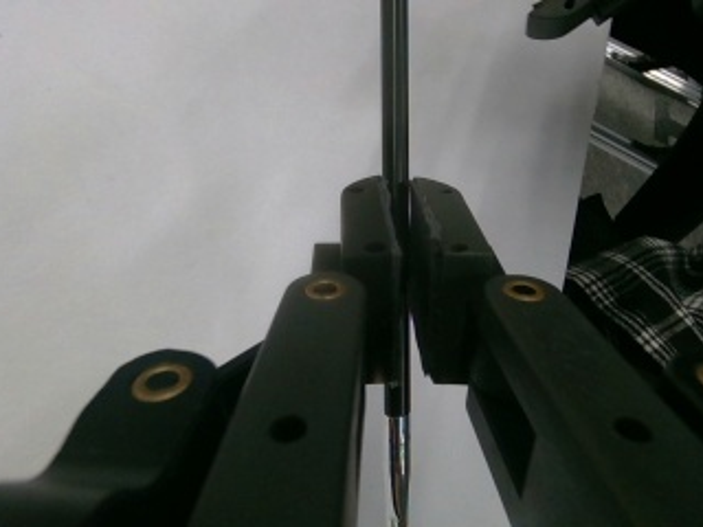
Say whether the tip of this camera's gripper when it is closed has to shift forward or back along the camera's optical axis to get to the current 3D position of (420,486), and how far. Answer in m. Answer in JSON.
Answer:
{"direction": "forward", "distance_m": 0.062}

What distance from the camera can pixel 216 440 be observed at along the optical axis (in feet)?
0.212

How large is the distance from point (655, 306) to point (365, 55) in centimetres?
21.6

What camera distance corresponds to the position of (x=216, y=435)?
0.212ft

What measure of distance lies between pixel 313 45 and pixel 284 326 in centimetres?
22.5

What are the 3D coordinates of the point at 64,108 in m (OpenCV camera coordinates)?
(-0.121, -0.065, 0.204)

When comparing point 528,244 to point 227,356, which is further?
point 528,244

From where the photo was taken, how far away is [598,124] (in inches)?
56.45

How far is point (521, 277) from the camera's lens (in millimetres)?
81

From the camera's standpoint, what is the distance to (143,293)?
17.7 centimetres

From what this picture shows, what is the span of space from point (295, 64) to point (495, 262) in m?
0.201

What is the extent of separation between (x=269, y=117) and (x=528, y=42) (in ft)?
0.633

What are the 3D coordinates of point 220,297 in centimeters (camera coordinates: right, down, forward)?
(-5.0, 1.3, 18.3)

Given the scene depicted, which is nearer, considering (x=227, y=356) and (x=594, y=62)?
(x=227, y=356)

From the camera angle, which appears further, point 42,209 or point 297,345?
point 42,209

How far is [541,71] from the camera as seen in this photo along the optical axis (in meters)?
0.299

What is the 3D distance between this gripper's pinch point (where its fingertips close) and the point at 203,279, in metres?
0.102

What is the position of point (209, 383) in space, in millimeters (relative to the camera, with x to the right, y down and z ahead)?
(-19, 16, 64)

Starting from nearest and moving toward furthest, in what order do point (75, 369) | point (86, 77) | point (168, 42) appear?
point (75, 369) → point (86, 77) → point (168, 42)

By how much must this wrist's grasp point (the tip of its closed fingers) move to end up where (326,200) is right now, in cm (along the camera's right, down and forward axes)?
(-2.0, -2.3, 10.7)

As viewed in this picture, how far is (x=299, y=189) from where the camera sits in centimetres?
21.4

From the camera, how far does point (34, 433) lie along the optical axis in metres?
0.150

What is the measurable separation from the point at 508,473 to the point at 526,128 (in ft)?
0.788

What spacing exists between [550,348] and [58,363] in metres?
0.159

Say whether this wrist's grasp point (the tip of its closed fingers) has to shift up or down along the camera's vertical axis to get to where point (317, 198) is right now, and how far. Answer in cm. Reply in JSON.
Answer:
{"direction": "up", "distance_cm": 2.4}

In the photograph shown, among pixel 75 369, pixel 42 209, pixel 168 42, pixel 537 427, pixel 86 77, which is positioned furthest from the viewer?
pixel 168 42

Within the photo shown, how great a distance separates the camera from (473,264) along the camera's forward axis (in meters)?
0.083
